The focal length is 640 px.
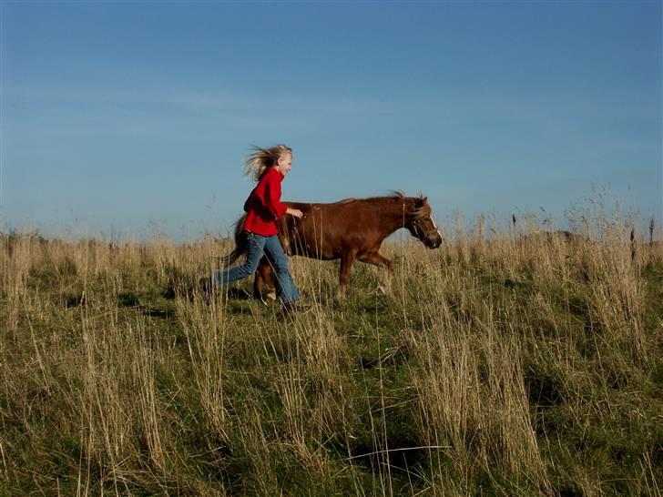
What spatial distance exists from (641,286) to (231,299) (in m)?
4.87

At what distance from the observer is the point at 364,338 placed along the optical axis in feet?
20.2

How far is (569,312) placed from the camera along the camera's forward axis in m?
6.27

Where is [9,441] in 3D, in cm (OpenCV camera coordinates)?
(-210, 126, 418)

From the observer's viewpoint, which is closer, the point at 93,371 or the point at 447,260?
the point at 93,371

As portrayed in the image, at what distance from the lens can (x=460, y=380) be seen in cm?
388

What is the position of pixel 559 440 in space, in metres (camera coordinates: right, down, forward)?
(1.37, 1.15, 3.83)

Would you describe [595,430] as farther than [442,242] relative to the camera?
No

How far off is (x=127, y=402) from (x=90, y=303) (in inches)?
187

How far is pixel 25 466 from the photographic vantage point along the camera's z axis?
153 inches

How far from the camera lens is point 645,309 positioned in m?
6.47

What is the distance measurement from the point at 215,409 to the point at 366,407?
1.06m

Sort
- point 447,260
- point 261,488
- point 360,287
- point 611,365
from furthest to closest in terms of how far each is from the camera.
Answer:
point 447,260 → point 360,287 → point 611,365 → point 261,488

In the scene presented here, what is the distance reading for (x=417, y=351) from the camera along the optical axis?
203 inches

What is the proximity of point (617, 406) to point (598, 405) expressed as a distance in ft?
0.43

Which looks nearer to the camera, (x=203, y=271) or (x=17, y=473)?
(x=17, y=473)

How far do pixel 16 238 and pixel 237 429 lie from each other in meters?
11.9

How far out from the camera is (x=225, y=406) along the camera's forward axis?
4.64m

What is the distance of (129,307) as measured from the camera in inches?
320

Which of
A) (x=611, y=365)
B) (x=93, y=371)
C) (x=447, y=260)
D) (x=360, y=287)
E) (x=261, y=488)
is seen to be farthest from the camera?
(x=447, y=260)

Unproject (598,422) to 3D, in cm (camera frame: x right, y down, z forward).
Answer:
(173, 113, 414)

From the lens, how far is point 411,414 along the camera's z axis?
4.32m

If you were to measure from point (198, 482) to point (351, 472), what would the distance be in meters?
0.86
